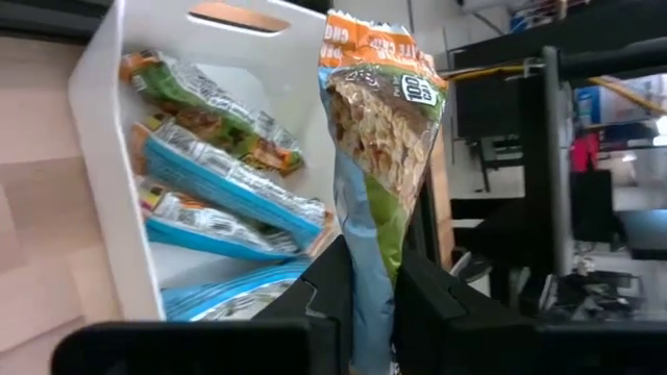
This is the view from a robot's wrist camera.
Hey, which is nearer the camera, the surface at [442, 28] or the surface at [359, 242]?
Comparing how far the surface at [442, 28] and the surface at [359, 242] are from the camera, the nearer is the surface at [359, 242].
Which is the closer of the two, the surface at [48, 233] or the granola bar at [377, 168]?
Of the granola bar at [377, 168] and the surface at [48, 233], the one nearer the lens is the granola bar at [377, 168].
Is distance camera to the surface at [477, 171] smaller than 700cm? Yes or no?
Yes.
From where the camera stands, is the surface at [85, 25] or the surface at [567, 84] closer?
Between the surface at [85, 25] and the surface at [567, 84], the one closer to the camera is the surface at [85, 25].
What is the distance between the camera and the surface at [94, 122] (centimeters)? No need to be exact.
The camera sees the surface at [94, 122] at a depth of 14cm.
How far off is the granola bar at [377, 168] from the surface at [48, 233] (centimeters)? No need to be exact.
The surface at [48, 233] and the granola bar at [377, 168] are 16cm apart.
